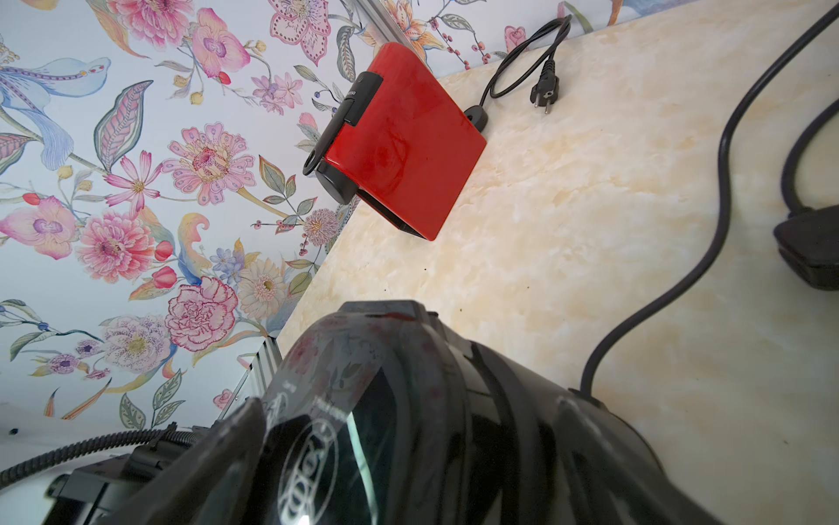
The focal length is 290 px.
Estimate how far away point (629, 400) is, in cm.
22.0
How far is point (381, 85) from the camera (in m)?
0.382
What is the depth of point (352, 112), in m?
0.375
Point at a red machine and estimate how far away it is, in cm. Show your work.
Position in the image: (400, 145)
Edges: (340, 105), (466, 180)
Size in the image = √((466 - 340)² + (180 - 105)²) = 147 px
True size ≈ 20.9 cm
Depth = focal length × true size / size in the image = 290 × 20.9 / 147 = 41.2 cm
